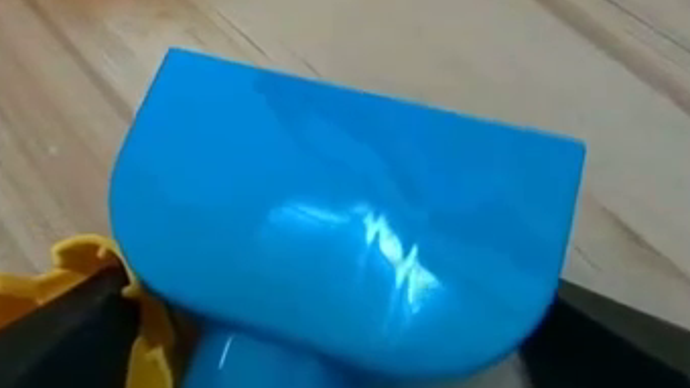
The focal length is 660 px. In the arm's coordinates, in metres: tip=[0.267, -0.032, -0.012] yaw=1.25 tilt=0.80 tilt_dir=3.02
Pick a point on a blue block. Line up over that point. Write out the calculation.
Blue block: at (350, 275)
Going straight down, the gripper lands at: (331, 298)
Gap right in the image: about 0.005 m
Gap up in the image: about -0.005 m (measured in the arm's xy plane; from this camera angle, the point appears above the landing spot)
Image right, in the arm's axes = (cos(yaw), sin(yaw)) = (cos(1.25), sin(1.25)) = (0.315, 0.949)
Image up, in the arm's axes = (-sin(yaw), cos(yaw)) = (-0.949, 0.315)
Move = gap right * image right + gap up * image up = 0.005 * (0.315, 0.949) + (-0.005) * (-0.949, 0.315) = (0.006, 0.003) m
Target = tip + move = (0.267, -0.032) + (0.006, 0.003) = (0.273, -0.029) m
Distance to move = sqrt(0.006^2 + 0.003^2) = 0.007 m
Lined up before the move (within 0.02 m)? 0.007 < 0.02, so yes
